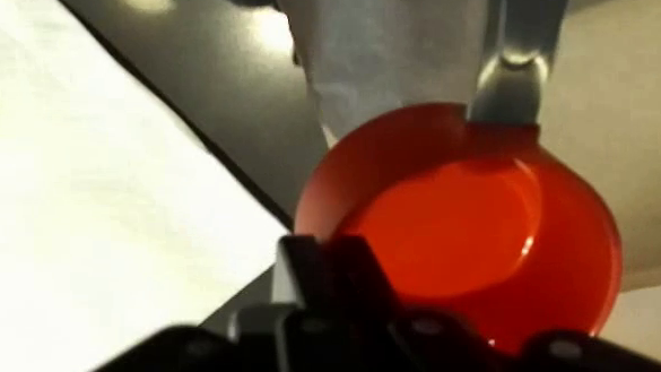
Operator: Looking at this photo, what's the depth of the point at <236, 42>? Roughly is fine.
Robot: 25 cm
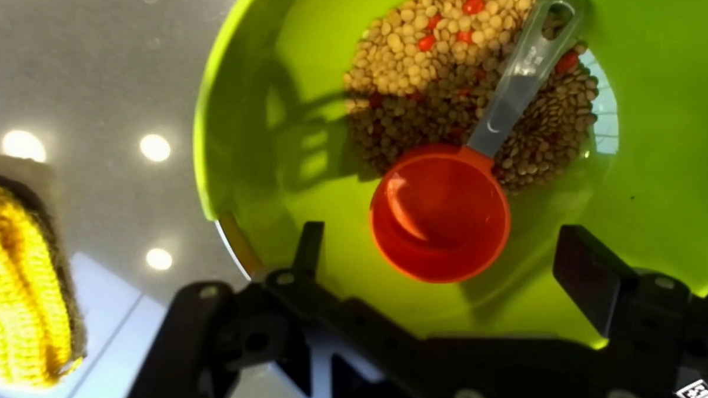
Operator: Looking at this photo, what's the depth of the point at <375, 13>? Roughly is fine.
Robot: 18 cm
